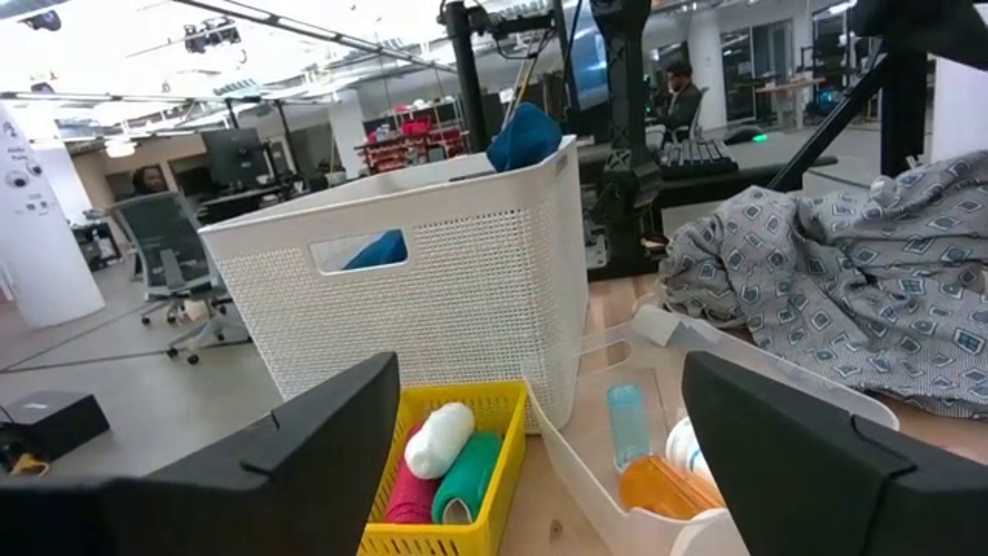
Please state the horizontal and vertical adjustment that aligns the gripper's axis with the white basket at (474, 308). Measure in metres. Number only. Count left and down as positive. +0.029, +0.093
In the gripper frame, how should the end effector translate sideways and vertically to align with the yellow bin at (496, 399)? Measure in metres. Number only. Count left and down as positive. +0.013, +0.167
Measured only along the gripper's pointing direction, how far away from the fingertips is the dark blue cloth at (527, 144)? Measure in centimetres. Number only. 35.0
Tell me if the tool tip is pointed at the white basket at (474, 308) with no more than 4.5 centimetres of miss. No
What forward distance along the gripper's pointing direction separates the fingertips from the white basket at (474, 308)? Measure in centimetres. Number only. 25.6
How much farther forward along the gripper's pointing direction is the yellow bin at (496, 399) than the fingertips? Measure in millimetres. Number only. 245
